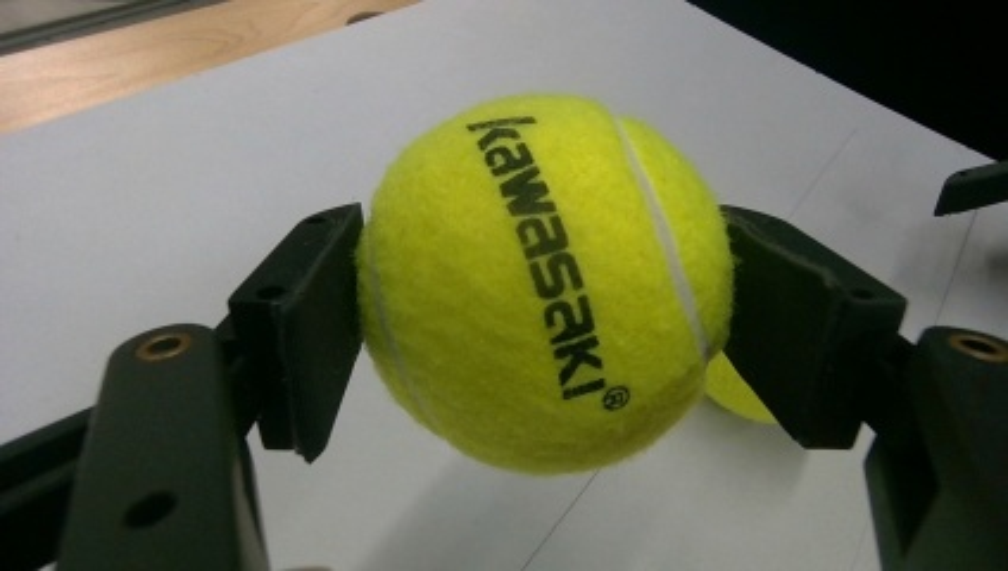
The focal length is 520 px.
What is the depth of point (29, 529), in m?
0.061
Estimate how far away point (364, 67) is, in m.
0.326
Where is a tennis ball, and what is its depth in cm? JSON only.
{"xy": [543, 255], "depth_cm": 5.9}
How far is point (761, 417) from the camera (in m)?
0.197
